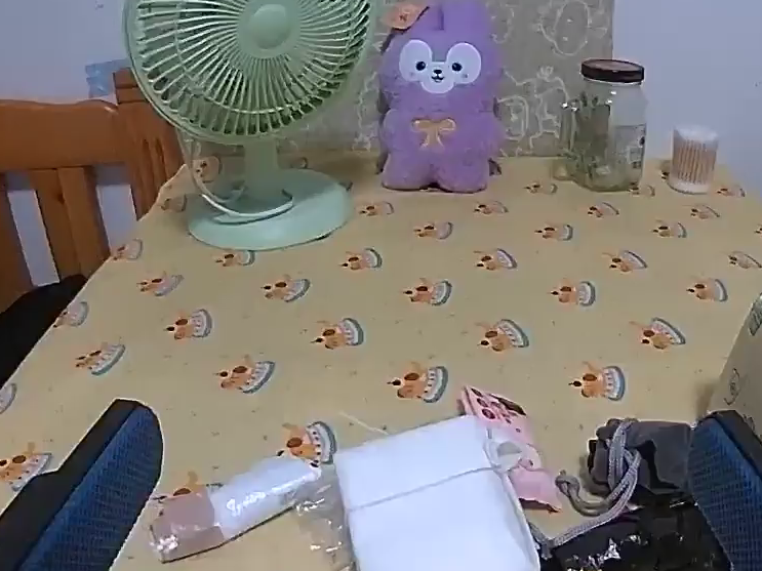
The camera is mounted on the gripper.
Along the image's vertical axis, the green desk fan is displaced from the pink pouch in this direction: up.
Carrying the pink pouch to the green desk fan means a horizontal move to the left in the frame.
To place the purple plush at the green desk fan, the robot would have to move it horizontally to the left in the image.
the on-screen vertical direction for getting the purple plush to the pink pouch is down
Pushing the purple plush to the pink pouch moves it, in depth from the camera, closer
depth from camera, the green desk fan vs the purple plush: closer
